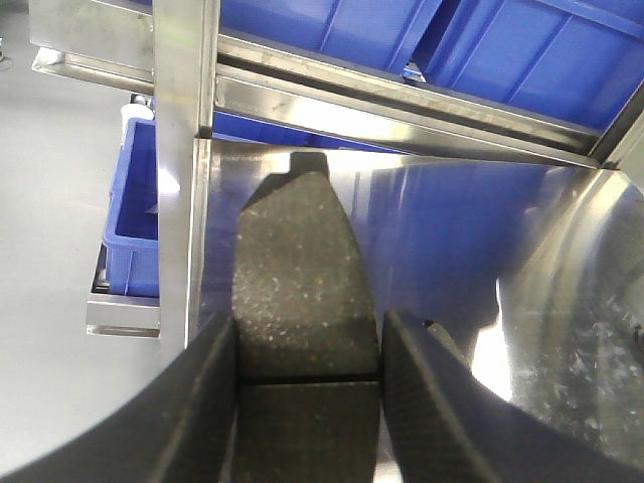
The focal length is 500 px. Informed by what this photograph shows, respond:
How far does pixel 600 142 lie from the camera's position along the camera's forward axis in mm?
730

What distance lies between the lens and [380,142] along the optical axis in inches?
25.53

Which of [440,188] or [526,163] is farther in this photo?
[526,163]

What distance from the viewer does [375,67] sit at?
67.5 centimetres

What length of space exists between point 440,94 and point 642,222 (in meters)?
0.307

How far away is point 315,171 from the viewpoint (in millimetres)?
125

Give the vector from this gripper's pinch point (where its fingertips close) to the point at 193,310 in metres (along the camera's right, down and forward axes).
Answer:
(-0.101, 0.048, 0.303)

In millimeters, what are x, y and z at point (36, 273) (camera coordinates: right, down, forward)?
(-732, 144, 1328)

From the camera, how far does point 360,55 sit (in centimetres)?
65.8

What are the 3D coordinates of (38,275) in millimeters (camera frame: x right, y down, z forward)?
(-725, 148, 1324)

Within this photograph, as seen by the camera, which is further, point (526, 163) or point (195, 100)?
point (526, 163)

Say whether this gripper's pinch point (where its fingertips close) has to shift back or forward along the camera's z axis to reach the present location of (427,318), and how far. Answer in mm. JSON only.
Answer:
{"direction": "forward", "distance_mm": 329}

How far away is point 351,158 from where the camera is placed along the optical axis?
23.94 inches

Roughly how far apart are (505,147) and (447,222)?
197mm

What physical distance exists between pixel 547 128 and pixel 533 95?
5.4 cm

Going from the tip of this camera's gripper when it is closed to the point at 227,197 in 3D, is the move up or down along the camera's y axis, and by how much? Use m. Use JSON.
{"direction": "up", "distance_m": 0.053}

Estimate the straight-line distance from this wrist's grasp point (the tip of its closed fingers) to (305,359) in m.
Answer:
0.014

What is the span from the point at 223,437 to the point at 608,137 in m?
0.776

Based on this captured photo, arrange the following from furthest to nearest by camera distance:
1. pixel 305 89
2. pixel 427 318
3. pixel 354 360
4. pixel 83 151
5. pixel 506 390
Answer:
pixel 83 151 > pixel 305 89 > pixel 427 318 > pixel 506 390 > pixel 354 360

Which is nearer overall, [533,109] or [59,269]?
[533,109]

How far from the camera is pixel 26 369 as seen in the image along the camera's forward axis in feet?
3.736

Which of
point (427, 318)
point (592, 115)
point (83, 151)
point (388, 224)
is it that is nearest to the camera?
point (427, 318)

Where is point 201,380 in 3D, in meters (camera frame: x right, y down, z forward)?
(-0.019, 0.028, 0.085)

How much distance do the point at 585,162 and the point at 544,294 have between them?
319mm

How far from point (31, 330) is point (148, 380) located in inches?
12.39

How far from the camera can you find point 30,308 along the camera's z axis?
4.101ft

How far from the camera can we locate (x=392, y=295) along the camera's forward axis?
0.462 metres
